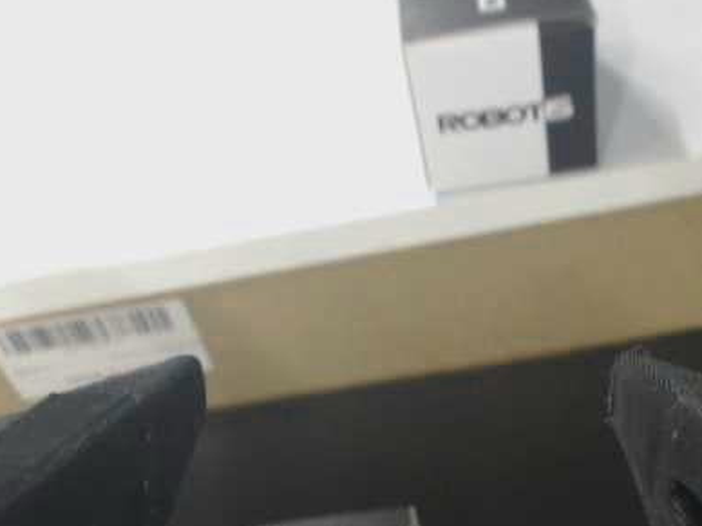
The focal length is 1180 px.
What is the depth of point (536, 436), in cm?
40.5
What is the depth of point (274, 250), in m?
0.339
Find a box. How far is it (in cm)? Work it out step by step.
Position in the image: (494, 0)
Edge pixels: (406, 51), (593, 35)
Size in the image = sqrt((593 - 406)^2 + (51 - 35)^2) = 188 px
True size: about 4.6 cm
Distance = focal length * true size / size in the image = 1180 * 4.6 / 188 = 28.9 cm
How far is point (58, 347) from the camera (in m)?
0.398
